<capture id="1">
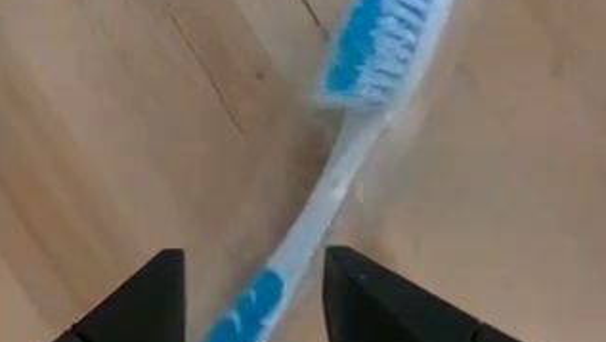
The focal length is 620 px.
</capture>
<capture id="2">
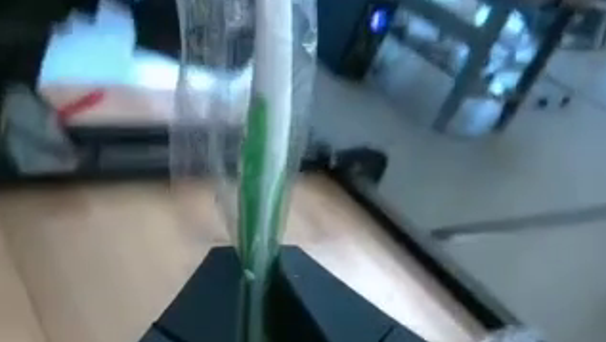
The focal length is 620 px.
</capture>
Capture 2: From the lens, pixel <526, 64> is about 359.9 cm away.
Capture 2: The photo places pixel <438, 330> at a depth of 51.6 cm.
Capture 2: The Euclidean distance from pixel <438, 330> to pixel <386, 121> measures 266.8 cm.
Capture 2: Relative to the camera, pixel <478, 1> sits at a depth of 340.8 cm.
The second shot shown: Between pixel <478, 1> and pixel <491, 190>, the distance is 108.8 cm.
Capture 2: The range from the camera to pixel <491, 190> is 291.9 cm.
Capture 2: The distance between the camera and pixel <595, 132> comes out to 418.2 cm.
